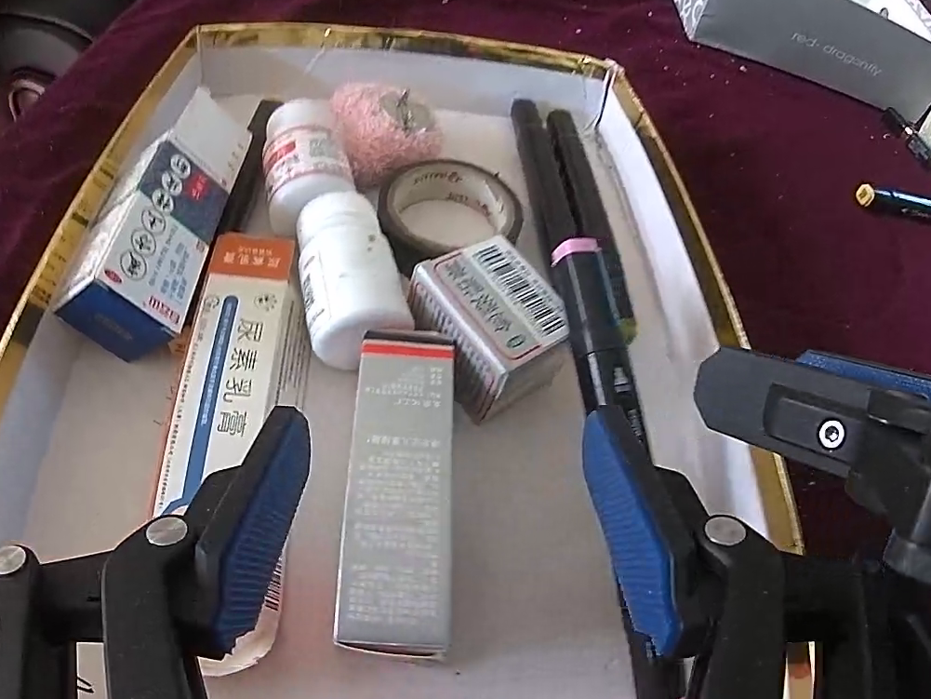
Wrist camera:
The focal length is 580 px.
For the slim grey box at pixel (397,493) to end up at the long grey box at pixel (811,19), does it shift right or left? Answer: right
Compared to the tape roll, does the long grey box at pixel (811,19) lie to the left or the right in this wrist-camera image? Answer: right
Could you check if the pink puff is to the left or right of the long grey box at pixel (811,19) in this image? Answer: left
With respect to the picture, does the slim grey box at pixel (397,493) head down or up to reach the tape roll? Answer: up
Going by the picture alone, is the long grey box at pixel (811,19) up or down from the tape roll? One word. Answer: up
